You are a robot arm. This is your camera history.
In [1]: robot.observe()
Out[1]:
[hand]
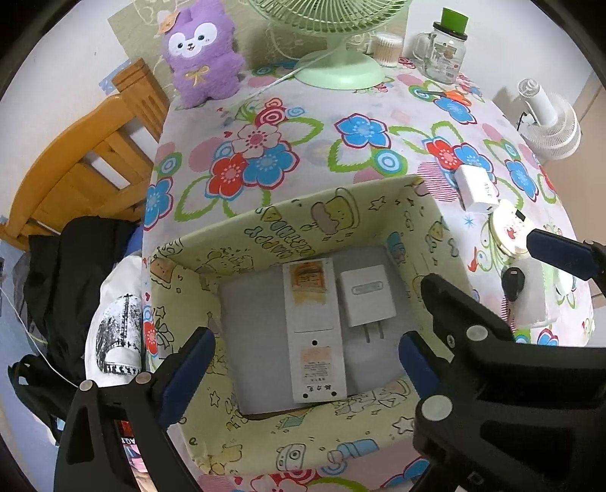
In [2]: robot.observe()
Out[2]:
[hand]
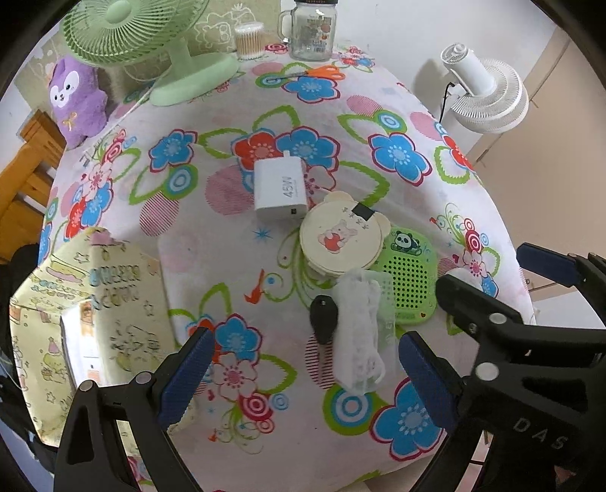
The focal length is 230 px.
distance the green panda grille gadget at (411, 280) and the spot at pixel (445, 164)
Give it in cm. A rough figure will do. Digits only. 18
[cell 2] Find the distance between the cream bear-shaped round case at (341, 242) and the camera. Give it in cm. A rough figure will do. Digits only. 20
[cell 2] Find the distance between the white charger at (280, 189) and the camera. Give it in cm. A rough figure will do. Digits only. 20
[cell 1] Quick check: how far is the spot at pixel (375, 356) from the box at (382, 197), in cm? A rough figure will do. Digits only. 13
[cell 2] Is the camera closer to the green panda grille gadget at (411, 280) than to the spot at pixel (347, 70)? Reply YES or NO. YES
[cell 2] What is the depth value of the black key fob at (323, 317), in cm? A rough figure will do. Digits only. 18
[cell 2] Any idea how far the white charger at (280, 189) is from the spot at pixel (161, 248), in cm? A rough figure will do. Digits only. 13
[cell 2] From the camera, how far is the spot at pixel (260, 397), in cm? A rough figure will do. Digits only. 17
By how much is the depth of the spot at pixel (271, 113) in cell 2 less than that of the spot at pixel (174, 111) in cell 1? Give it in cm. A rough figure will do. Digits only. 8
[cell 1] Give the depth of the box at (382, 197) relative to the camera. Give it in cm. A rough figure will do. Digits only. 15
